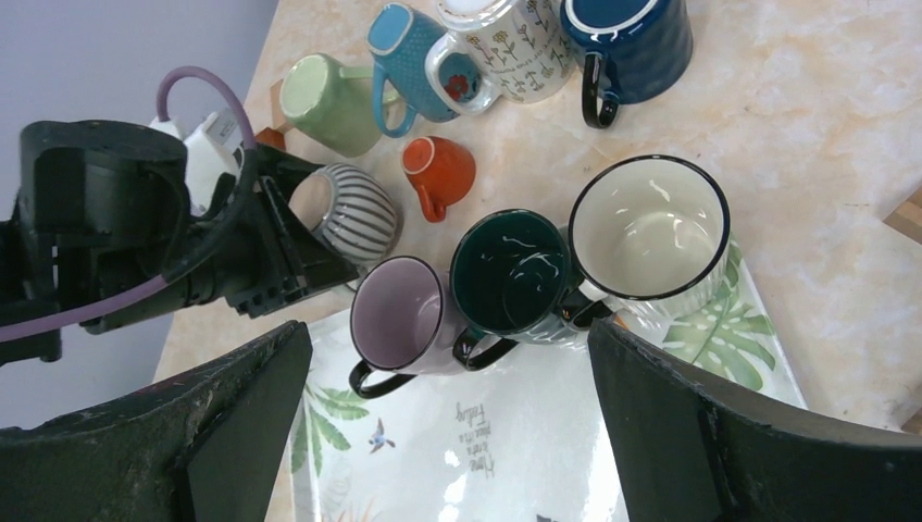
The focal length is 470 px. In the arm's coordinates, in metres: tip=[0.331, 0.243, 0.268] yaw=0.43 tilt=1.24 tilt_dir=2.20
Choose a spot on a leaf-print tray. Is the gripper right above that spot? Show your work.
Leaf-print tray: pixel (478, 446)
Where the gripper would land: (617, 380)
Gap right in the picture: about -0.117 m
Gap up in the picture: about -0.050 m
Picture right, in the arm's axes = (cos(yaw), sin(yaw)) = (cos(0.43), sin(0.43)) = (0.909, 0.417)
Picture up, in the arm's axes = (-sin(yaw), cos(yaw)) = (-0.417, 0.909)
Move = gap right * picture right + gap up * picture up = -0.117 * (0.909, 0.417) + (-0.050) * (-0.417, 0.909) = (-0.086, -0.094) m
New position = tip + move = (0.331, 0.243) + (-0.086, -0.094) = (0.245, 0.149) m
Distance to move = sqrt((-0.086)^2 + (-0.094)^2) = 0.127 m
Lined up (within 0.02 m)? 0.127 >= 0.02, so no
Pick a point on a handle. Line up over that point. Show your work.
Handle: pixel (597, 119)
Where the gripper would land: (617, 380)
Gap right in the picture: about 0.013 m (measured in the arm's xy plane; from this camera angle, the point appears left of the landing spot)
Gap up in the picture: about 0.200 m
Picture right, in the arm's axes = (cos(yaw), sin(yaw)) = (cos(0.43), sin(0.43)) = (0.909, 0.417)
Picture up, in the arm's axes = (-sin(yaw), cos(yaw)) = (-0.417, 0.909)
Move = gap right * picture right + gap up * picture up = 0.013 * (0.909, 0.417) + 0.200 * (-0.417, 0.909) = (-0.072, 0.187) m
New position = tip + move = (0.331, 0.243) + (-0.072, 0.187) = (0.259, 0.430) m
Distance to move = sqrt((-0.072)^2 + 0.187^2) = 0.200 m
Lined up before the move (within 0.02 m)? 0.200 >= 0.02, so no
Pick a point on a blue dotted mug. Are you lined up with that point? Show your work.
Blue dotted mug: pixel (405, 33)
Where the gripper would land: (617, 380)
Gap right in the picture: about -0.125 m
Gap up in the picture: about 0.288 m
Picture right, in the arm's axes = (cos(yaw), sin(yaw)) = (cos(0.43), sin(0.43)) = (0.909, 0.417)
Picture up, in the arm's axes = (-sin(yaw), cos(yaw)) = (-0.417, 0.909)
Move = gap right * picture right + gap up * picture up = -0.125 * (0.909, 0.417) + 0.288 * (-0.417, 0.909) = (-0.234, 0.210) m
New position = tip + move = (0.331, 0.243) + (-0.234, 0.210) = (0.097, 0.453) m
Distance to move = sqrt((-0.234)^2 + 0.210^2) = 0.314 m
Lined up (within 0.02 m)? 0.314 >= 0.02, so no
